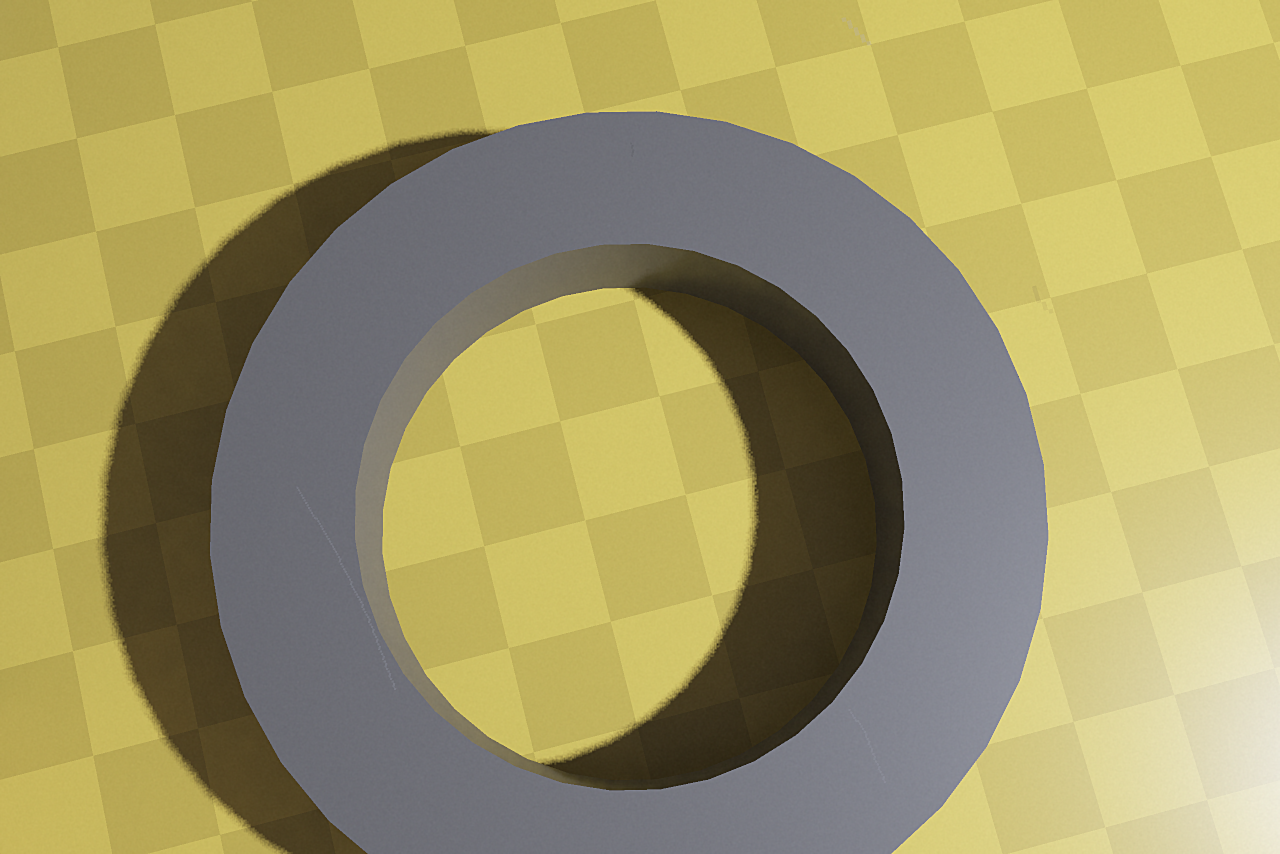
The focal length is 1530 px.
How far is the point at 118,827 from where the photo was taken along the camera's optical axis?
22.7 cm

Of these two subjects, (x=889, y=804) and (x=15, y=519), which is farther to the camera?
(x=15, y=519)

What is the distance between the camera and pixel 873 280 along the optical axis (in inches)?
8.54

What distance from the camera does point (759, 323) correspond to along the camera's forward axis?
0.787 ft

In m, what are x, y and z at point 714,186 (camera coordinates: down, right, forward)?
(-0.034, 0.011, 0.219)

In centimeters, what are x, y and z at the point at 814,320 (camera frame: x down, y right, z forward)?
(-1.5, 2.5, 21.9)

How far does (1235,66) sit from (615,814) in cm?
15.5

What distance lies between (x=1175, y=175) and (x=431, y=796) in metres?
0.150

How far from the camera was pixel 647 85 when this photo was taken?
0.247 meters

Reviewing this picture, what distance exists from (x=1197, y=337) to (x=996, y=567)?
0.195ft

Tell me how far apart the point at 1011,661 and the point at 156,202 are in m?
0.148

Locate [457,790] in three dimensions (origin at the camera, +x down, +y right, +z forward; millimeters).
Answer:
(49, -24, 205)

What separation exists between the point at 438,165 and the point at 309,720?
0.080 m

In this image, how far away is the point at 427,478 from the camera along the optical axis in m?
0.236

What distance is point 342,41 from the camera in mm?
248

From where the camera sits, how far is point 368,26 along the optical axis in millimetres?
248

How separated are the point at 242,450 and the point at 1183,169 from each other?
6.02 inches

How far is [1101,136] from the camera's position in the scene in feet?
0.808

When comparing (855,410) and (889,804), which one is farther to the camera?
(855,410)

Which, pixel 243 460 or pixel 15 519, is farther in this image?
pixel 15 519

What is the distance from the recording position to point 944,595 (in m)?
0.210
